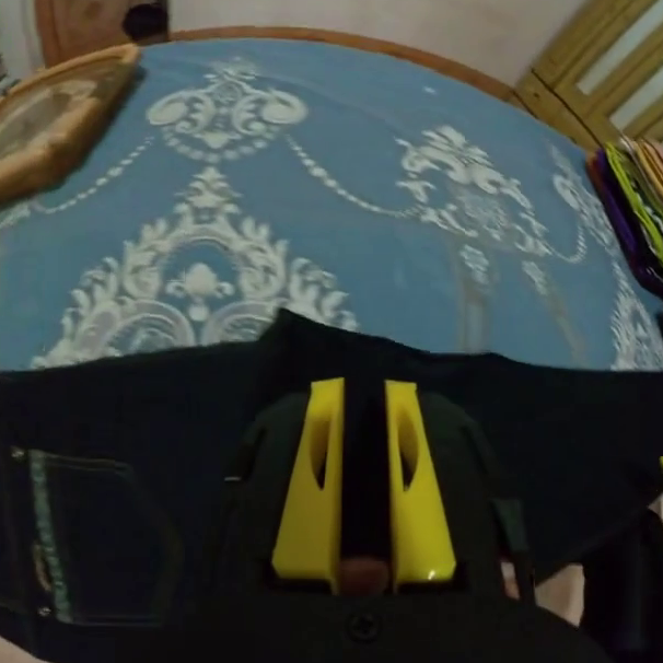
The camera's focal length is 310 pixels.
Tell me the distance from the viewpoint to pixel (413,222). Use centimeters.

33.3 cm.

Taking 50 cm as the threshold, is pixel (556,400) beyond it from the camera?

No.

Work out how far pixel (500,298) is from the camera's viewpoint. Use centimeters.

32.0 cm.

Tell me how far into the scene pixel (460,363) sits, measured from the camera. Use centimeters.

26.0 cm.

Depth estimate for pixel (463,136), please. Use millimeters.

434 mm.

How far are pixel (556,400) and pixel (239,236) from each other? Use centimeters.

35.7 cm.

